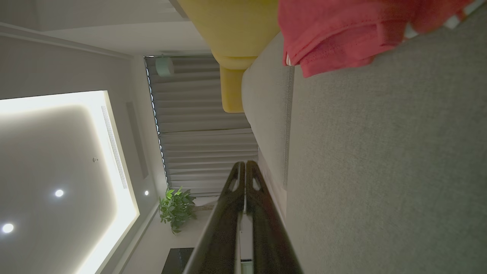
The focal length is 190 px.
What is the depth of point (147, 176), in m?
3.763
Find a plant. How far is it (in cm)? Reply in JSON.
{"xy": [176, 204], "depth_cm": 329.9}
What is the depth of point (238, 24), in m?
0.619
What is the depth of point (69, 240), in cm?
213.9
